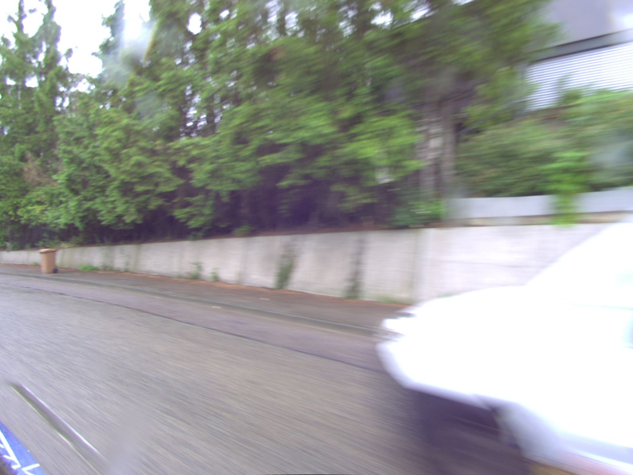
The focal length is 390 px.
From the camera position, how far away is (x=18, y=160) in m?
17.9

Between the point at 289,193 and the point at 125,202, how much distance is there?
21.5 ft

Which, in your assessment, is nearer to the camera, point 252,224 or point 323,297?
point 323,297

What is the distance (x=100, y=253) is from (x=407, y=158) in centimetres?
1404

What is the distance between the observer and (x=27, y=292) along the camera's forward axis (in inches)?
444

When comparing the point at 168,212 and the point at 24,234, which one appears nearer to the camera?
the point at 168,212

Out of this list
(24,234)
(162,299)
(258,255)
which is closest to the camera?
(162,299)

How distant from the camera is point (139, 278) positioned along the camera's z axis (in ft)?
43.3

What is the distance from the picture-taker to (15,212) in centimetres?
1838

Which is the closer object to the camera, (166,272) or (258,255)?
(258,255)

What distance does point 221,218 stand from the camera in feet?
37.1

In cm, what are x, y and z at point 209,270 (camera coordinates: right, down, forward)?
(-320, 96, 1177)

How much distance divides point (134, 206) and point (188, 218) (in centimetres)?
165

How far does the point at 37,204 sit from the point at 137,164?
35.1 feet

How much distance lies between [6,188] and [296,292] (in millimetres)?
15978

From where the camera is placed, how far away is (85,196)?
14.5 metres

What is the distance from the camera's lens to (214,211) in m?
11.3

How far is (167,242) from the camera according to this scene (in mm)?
13572

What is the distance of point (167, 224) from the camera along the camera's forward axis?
44.0 ft

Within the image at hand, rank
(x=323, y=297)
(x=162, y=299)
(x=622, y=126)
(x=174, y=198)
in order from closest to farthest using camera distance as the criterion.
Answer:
(x=622, y=126)
(x=323, y=297)
(x=162, y=299)
(x=174, y=198)

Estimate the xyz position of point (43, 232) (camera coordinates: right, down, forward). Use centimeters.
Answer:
(-1332, -23, 1909)

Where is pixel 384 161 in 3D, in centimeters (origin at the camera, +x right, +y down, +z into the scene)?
(114, -123, 662)

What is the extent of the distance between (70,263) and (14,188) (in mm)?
4359
